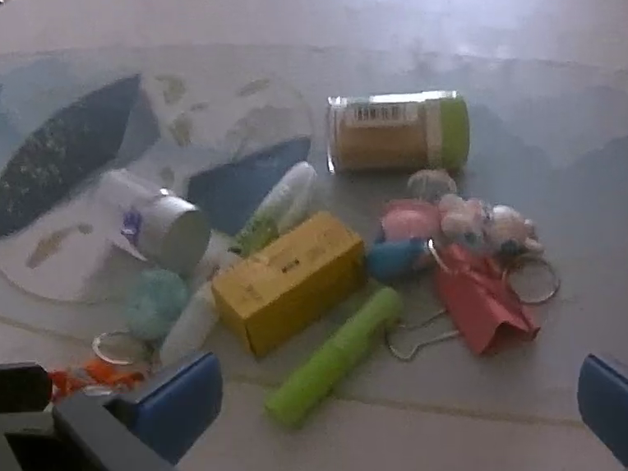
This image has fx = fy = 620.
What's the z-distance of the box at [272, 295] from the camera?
0.263 m

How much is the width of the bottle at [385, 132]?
0.042 m

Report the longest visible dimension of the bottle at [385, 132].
0.078 m

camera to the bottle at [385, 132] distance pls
0.332 m

